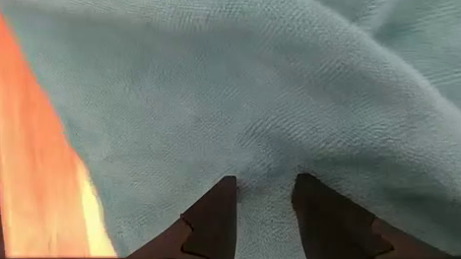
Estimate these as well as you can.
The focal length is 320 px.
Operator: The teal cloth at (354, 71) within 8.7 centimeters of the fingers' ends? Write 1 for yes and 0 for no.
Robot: 1
